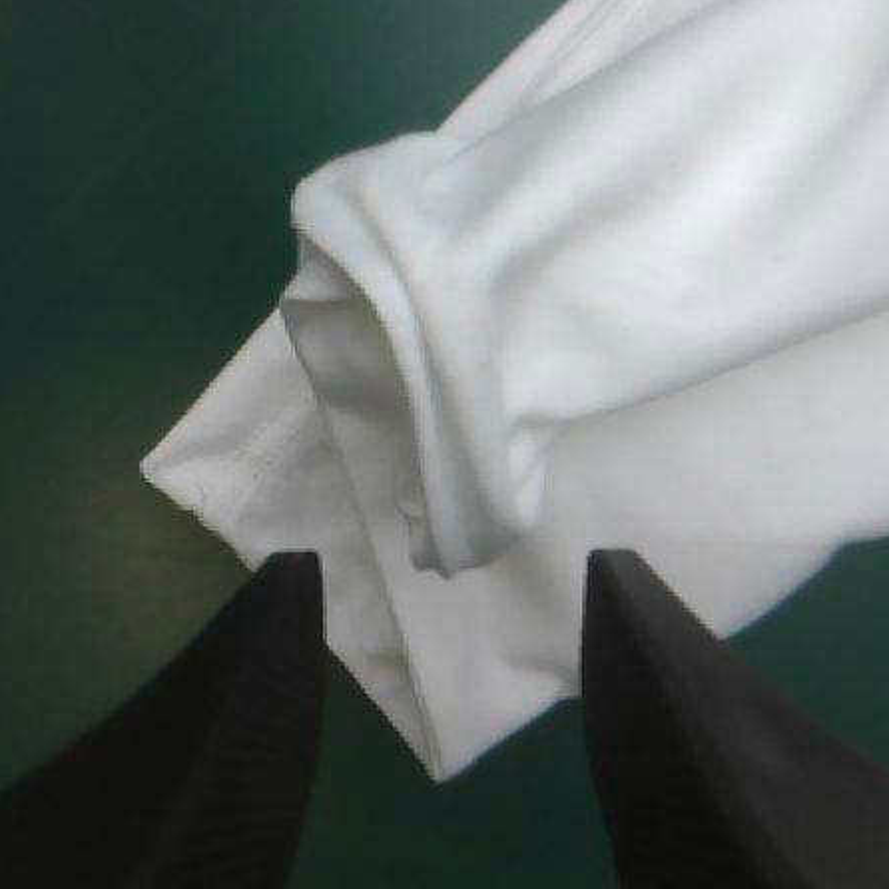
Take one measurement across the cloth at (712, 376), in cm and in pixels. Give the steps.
Real span ≈ 13.0 cm
Opposite edges: (530, 38), (816, 568)
Span in pixels = √((816 - 530)² + (568 - 38)²) = 602 px
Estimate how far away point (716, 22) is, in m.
0.189
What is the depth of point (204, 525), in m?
0.226
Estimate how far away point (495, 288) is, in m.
0.170
